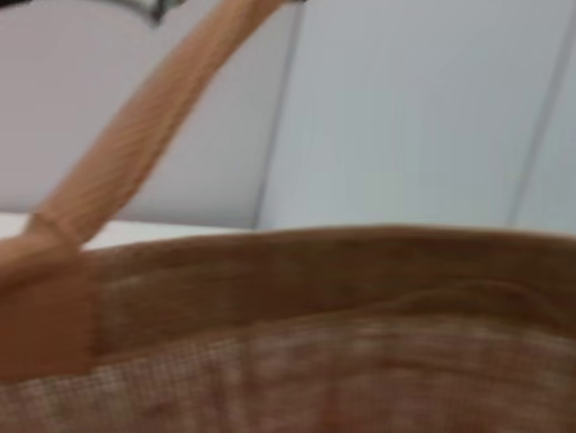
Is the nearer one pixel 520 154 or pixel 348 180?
pixel 520 154

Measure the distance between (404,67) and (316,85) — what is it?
0.145 m

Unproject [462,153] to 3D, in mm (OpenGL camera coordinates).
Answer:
(141, 51, -621)

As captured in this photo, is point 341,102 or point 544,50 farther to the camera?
point 341,102

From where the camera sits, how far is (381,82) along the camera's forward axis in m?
0.707

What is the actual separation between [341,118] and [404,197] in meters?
0.128

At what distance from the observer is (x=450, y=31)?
634 mm

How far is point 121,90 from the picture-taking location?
2.645 feet

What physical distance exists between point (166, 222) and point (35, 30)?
23.8 centimetres

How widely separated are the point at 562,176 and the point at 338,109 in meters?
0.273

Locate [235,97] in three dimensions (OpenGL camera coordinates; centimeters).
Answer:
(-5.7, 13.1, -86.1)

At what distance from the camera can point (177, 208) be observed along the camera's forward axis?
0.871 meters

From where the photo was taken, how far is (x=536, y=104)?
569 millimetres

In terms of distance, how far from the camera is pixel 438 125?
2.108 feet

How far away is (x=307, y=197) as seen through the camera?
2.679 feet

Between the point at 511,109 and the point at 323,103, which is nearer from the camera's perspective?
the point at 511,109

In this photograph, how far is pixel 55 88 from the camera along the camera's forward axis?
77.7 centimetres

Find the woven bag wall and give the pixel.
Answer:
[338, 351]
